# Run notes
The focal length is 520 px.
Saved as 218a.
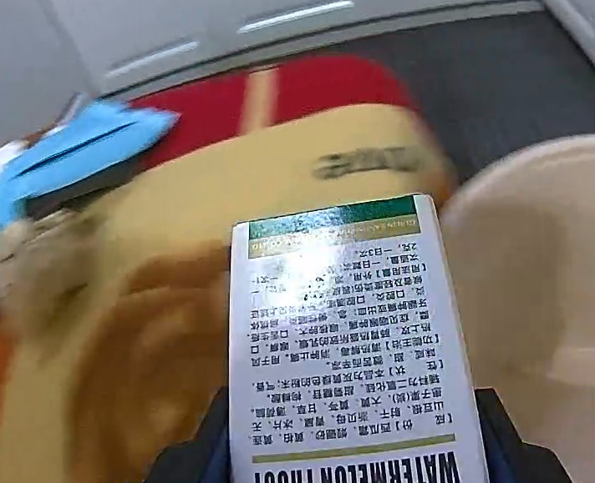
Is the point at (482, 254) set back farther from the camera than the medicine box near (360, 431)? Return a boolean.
true
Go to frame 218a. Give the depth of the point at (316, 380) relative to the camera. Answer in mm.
Depth: 98 millimetres.
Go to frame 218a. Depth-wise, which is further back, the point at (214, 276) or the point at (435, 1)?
The point at (435, 1), it's more distant.
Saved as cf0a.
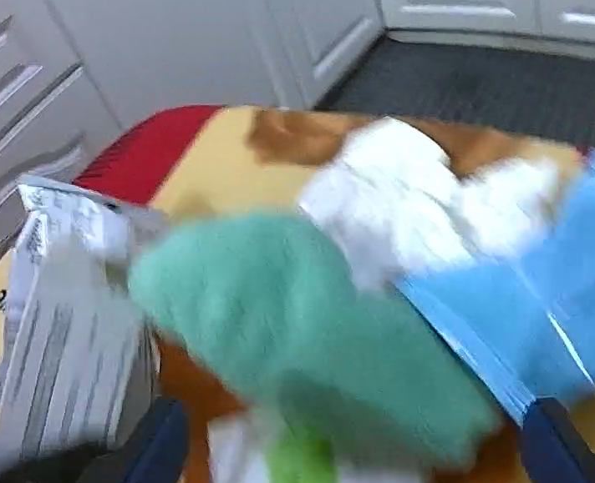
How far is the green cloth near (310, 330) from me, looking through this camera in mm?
That's 151 millimetres.
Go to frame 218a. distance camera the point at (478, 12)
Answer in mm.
Close to 1318 millimetres.
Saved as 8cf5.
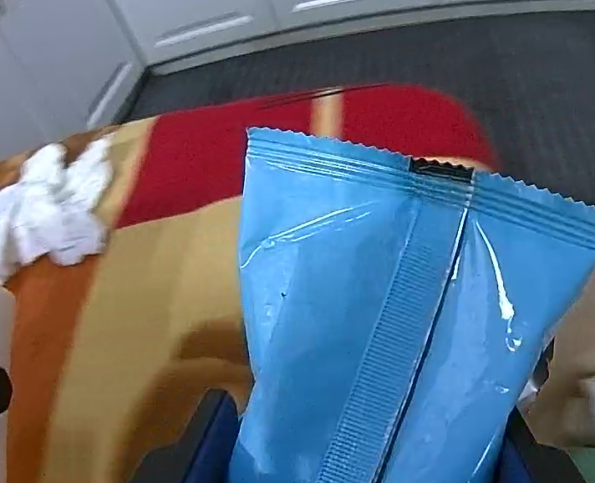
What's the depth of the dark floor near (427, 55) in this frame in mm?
It's roughly 1232 millimetres from the lens.
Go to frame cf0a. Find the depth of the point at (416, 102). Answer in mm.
Roughly 1224 millimetres.
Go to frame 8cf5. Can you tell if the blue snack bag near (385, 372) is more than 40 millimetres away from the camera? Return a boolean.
true
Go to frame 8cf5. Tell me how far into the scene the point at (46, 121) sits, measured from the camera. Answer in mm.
It's 1137 millimetres away.
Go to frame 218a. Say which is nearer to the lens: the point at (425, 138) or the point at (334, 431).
The point at (334, 431), it seems.
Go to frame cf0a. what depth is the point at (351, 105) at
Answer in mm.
Approximately 1296 millimetres.
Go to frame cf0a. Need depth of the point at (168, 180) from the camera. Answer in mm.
Approximately 347 millimetres.
